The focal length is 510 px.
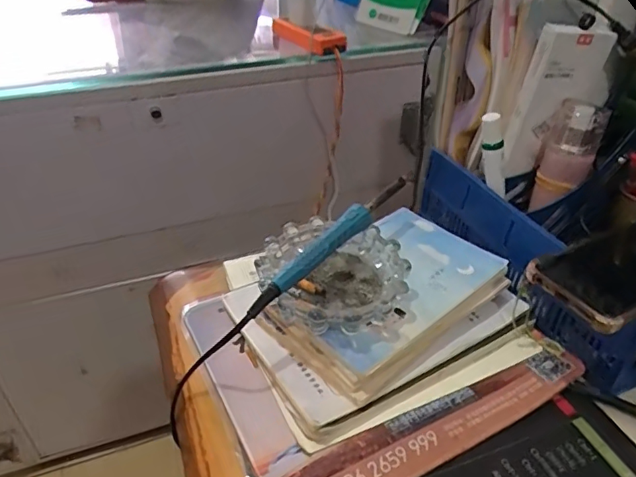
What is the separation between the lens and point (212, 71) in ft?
2.683

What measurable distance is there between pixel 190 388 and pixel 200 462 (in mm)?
67

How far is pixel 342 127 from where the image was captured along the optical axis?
96.7 centimetres

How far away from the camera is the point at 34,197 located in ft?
2.702

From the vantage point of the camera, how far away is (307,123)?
99.6 centimetres

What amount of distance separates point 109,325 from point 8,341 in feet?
0.599

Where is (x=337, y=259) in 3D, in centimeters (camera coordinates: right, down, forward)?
(2.0, 2.1, 50.2)

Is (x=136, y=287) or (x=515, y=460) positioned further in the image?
(x=136, y=287)

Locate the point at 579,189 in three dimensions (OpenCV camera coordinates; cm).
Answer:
(26.7, -5.0, 51.7)

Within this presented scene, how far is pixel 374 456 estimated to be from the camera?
38.8 centimetres

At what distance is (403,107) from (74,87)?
0.579 metres

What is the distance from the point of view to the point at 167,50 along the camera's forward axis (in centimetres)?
166.1

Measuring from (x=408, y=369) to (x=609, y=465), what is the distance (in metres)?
0.164

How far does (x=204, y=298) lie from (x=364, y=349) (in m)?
0.195

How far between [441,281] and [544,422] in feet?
0.488

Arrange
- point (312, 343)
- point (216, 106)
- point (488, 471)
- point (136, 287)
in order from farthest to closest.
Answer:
1. point (136, 287)
2. point (216, 106)
3. point (312, 343)
4. point (488, 471)

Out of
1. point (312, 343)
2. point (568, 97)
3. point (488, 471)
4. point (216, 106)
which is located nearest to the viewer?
point (488, 471)

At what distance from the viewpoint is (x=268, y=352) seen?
456 mm

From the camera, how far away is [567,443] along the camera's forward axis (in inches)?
15.80

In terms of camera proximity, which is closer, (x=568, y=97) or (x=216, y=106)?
(x=568, y=97)

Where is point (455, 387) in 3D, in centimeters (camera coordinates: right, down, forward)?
(11.9, 12.9, 43.8)

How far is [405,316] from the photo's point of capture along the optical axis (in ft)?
1.471

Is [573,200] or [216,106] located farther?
[216,106]
